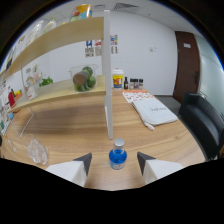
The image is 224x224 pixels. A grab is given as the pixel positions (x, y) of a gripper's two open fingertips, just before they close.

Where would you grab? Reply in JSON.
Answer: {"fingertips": [[104, 145], [131, 158]]}

